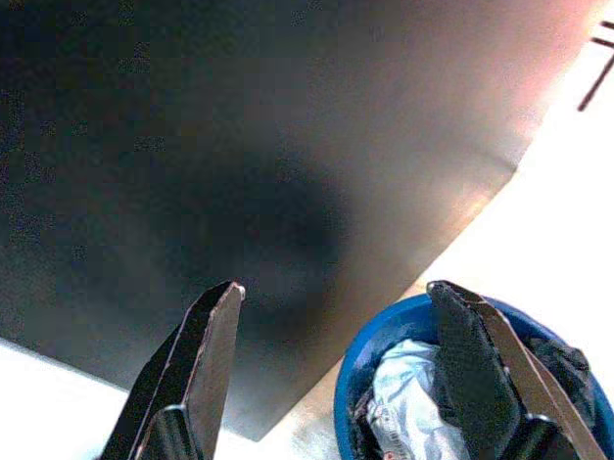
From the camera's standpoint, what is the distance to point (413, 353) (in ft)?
1.87

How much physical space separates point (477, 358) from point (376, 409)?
518 mm

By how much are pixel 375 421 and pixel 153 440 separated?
0.54 metres

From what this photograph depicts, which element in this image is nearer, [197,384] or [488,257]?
[197,384]

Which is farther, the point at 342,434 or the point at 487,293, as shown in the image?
the point at 487,293

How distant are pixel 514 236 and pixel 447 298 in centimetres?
85.2

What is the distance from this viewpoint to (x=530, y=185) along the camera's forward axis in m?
0.92

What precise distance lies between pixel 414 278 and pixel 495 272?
0.565ft

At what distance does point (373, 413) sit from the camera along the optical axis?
21.51 inches

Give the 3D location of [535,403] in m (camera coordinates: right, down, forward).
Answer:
(0.039, 0.030, 0.068)

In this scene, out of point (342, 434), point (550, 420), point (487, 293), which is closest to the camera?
point (550, 420)

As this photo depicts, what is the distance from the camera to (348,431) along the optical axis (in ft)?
1.51

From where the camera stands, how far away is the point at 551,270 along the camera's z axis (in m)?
0.81

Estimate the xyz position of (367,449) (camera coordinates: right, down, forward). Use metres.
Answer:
(0.082, 0.295, 0.533)

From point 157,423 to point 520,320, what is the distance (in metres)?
0.52

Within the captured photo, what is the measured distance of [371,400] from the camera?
1.838 ft

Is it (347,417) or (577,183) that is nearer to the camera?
(347,417)

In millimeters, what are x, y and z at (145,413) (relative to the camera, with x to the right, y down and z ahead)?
(-27, 31, 67)

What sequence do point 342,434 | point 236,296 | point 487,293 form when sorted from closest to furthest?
point 236,296, point 342,434, point 487,293

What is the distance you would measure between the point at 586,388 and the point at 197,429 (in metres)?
0.51

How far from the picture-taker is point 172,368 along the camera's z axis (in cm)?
7.5

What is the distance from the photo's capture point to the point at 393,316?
0.51 m

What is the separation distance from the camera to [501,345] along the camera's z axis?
3.10 inches
